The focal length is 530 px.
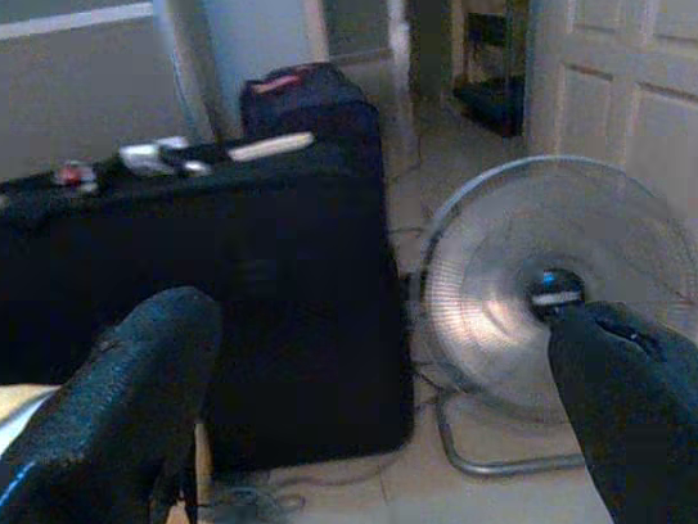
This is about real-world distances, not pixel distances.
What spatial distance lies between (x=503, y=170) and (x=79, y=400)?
2.828 feet

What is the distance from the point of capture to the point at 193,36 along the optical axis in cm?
103.0

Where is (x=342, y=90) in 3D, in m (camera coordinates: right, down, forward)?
(-0.012, -0.301, 0.945)

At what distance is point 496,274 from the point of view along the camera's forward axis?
0.869 meters

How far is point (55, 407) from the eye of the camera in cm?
6.2

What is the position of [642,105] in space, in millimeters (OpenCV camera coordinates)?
(696, -370, 1278)

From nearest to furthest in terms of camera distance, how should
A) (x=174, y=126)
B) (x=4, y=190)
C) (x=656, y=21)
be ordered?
(x=4, y=190) < (x=174, y=126) < (x=656, y=21)

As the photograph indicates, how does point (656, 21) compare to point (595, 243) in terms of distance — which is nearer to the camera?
point (595, 243)

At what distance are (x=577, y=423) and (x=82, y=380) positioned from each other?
7.8 centimetres

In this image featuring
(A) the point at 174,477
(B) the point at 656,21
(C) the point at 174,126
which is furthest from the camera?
(B) the point at 656,21

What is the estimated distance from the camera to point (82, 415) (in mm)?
61

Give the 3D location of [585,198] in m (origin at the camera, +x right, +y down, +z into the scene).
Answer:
(0.377, -0.101, 0.854)

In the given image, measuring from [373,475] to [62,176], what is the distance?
72.5 centimetres

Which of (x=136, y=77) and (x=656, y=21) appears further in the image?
(x=656, y=21)

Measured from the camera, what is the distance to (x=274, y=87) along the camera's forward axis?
3.374ft

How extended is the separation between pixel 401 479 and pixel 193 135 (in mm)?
723

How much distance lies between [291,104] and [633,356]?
893 millimetres

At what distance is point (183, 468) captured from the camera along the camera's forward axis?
0.080 m

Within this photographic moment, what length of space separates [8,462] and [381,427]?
3.090 feet

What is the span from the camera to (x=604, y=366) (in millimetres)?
82

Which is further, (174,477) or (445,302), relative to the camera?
(445,302)

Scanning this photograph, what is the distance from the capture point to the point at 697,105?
113.6 centimetres

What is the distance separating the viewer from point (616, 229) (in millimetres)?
853
